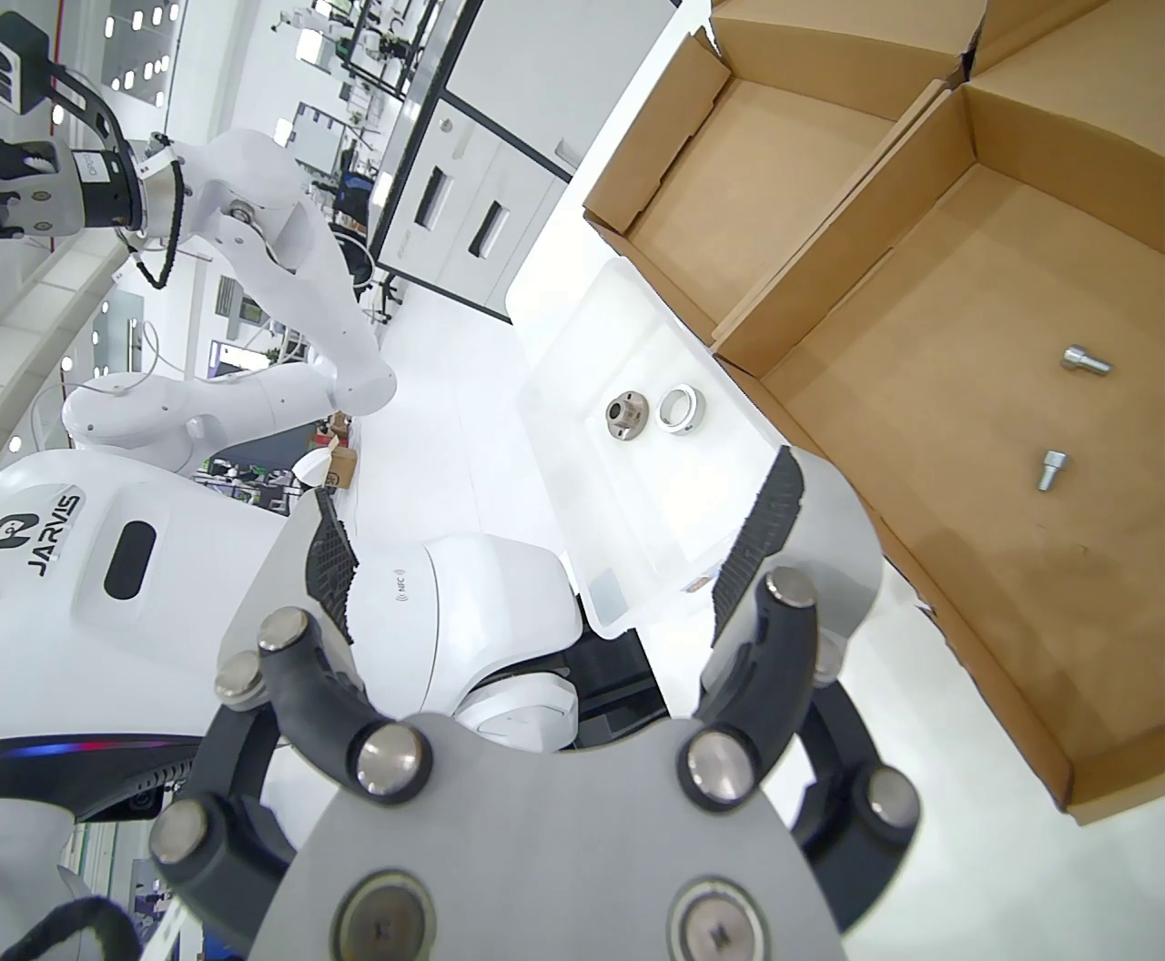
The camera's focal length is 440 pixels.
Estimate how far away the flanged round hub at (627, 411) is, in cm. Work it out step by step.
True span ≈ 5.4 cm
Edge pixels: (627, 391), (627, 440)
Span in the image = 440 - 391 = 49 px
Distance from the camera = focal length * true span / span in the image = 440 * 5.4 / 49 = 48.5 cm
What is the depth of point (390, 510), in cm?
356.7
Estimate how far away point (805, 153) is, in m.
0.376
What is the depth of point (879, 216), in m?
0.285
